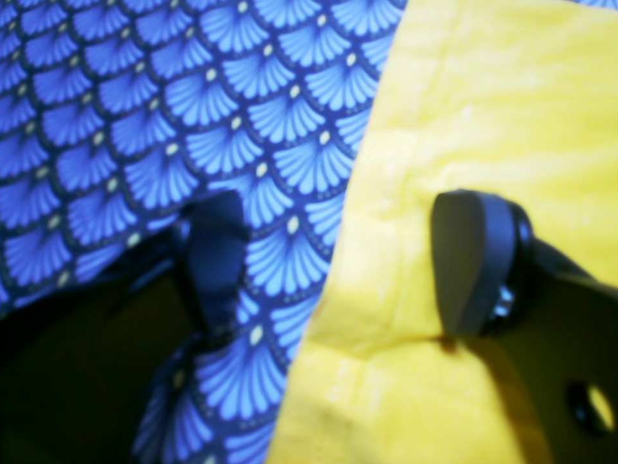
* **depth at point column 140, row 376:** 0.08 m
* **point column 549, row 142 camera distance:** 0.12 m
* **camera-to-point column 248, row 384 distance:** 0.11 m
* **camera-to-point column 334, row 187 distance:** 0.13 m
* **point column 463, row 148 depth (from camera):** 0.12 m
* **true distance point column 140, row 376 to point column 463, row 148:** 0.12 m
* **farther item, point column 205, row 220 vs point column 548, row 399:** point column 205, row 220
